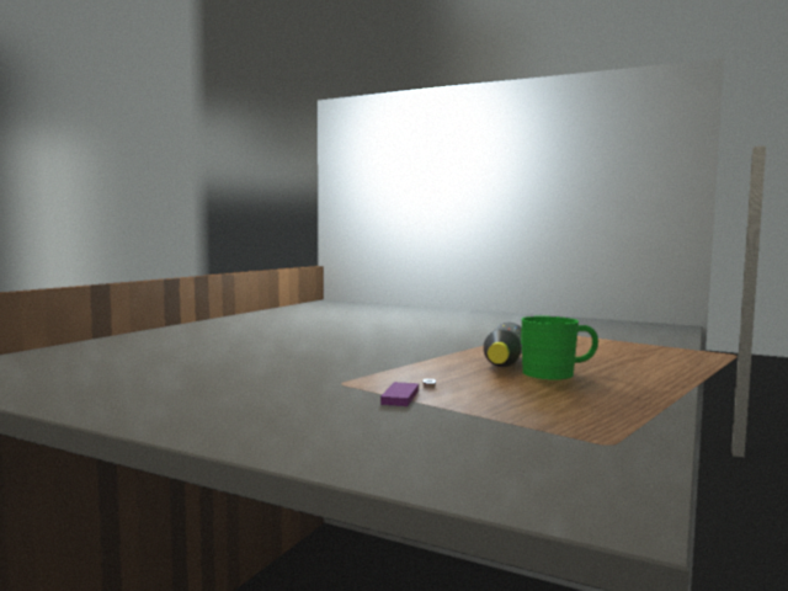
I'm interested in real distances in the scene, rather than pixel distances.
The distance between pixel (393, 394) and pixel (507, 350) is 240 mm.
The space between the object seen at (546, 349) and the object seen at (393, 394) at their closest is 186 mm.
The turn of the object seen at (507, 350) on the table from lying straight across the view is 72°.
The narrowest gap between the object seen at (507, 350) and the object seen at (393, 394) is 159 mm.
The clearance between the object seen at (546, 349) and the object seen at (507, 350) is 9 mm.
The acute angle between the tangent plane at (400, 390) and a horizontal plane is 0°.
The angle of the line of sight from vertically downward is 84°.
